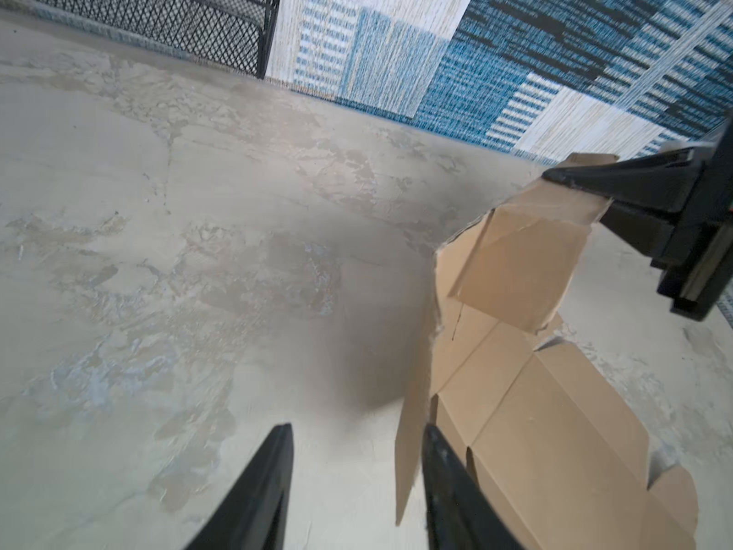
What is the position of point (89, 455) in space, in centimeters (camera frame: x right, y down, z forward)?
(-16.6, 10.1, 18.0)

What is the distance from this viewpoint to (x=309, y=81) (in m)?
0.432

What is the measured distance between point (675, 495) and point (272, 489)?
1.453 feet

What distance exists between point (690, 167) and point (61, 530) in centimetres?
36.9

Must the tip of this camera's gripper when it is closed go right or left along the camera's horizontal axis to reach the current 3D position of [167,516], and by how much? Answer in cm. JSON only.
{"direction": "left", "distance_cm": 11.3}

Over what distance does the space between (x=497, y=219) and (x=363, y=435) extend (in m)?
0.179

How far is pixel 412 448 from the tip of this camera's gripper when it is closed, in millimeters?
98

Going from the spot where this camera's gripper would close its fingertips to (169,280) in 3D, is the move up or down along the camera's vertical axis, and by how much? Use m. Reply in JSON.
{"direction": "up", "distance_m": 0.044}

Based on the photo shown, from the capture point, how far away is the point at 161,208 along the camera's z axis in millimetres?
265

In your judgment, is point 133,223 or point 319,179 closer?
point 133,223

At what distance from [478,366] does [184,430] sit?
0.252m

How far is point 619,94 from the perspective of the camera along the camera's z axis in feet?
1.683

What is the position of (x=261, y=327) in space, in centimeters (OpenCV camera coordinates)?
(-8.7, 4.0, 25.1)

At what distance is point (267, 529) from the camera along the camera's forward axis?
0.248 feet

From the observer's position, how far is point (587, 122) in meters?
0.550

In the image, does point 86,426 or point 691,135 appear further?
point 691,135

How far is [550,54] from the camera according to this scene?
448 millimetres

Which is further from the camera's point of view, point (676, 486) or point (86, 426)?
point (676, 486)

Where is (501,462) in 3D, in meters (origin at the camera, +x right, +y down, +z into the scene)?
(0.114, 0.148, 0.270)

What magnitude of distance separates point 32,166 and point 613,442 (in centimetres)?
58.5

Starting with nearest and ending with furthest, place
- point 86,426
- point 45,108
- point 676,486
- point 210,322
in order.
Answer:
point 86,426
point 210,322
point 45,108
point 676,486

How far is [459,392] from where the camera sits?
0.285 m

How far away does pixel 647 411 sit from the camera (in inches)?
14.59

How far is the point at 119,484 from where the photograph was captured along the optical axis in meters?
0.179

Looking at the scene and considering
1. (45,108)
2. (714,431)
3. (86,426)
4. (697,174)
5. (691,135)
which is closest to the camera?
(697,174)

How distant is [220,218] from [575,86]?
56.4 centimetres

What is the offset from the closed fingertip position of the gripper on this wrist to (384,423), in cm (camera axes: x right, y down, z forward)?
(1.8, 6.4, 15.7)
